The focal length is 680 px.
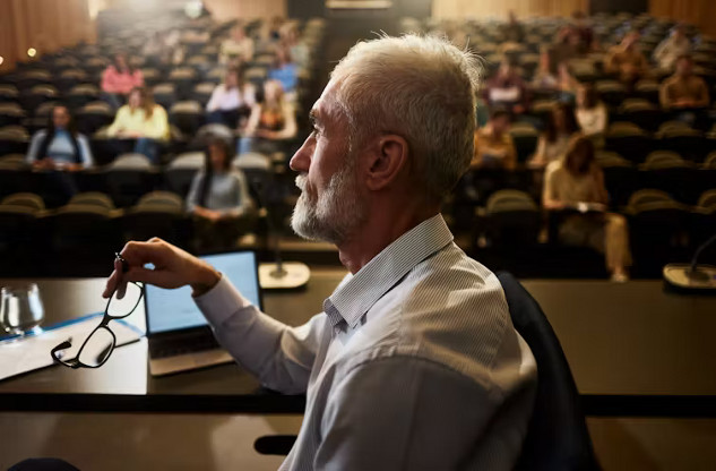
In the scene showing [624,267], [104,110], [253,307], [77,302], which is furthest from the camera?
[104,110]

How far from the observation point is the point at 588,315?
1766 millimetres

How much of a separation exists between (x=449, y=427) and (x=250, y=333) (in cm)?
72

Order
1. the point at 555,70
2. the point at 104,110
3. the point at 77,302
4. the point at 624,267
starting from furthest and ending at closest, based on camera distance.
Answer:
1. the point at 555,70
2. the point at 104,110
3. the point at 624,267
4. the point at 77,302

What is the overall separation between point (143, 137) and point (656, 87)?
591 cm

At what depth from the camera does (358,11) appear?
47.1 ft

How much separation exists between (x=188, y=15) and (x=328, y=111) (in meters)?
15.5

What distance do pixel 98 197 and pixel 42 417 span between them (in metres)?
2.08

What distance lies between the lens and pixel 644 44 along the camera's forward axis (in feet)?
40.1

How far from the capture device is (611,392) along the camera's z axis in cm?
139

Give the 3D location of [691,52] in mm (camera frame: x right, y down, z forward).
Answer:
(5284, -2893, 10750)

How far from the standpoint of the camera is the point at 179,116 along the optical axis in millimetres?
7320

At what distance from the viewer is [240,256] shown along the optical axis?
1.73m

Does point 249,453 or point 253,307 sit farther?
point 249,453

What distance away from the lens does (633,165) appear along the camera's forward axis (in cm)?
489

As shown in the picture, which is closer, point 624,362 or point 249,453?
point 624,362

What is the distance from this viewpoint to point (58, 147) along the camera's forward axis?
17.7 ft

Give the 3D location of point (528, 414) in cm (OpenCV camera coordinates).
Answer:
(23, 24, 92)

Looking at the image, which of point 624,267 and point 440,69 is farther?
point 624,267

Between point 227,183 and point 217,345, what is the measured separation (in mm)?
2951

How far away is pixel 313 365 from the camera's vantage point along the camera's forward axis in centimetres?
132

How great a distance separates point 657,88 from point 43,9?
706 cm

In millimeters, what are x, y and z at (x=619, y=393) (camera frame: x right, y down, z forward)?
(532, 321, 1382)
